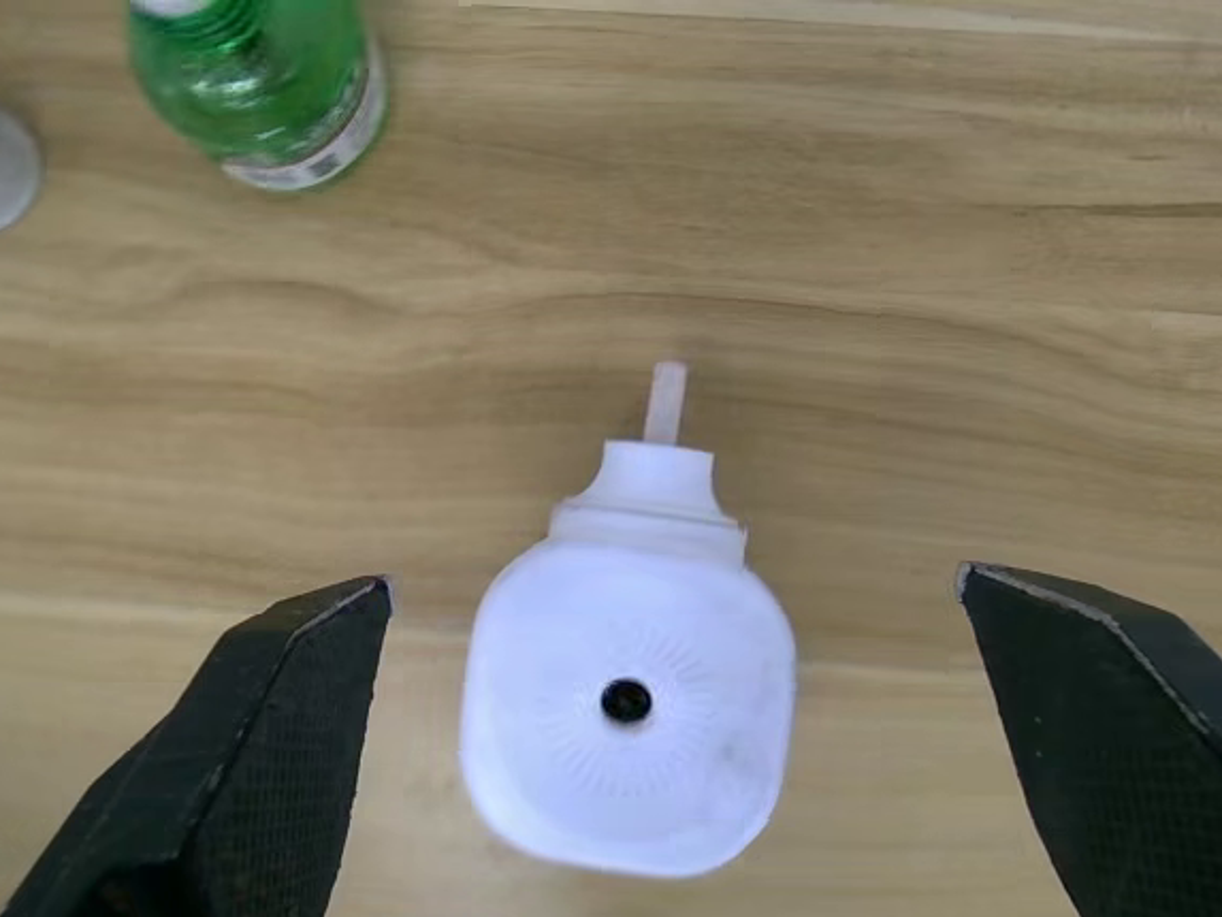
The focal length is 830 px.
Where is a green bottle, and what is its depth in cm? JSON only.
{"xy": [274, 84], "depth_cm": 15.6}
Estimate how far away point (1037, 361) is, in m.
0.194
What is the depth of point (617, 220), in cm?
19.6
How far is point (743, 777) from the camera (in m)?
0.120
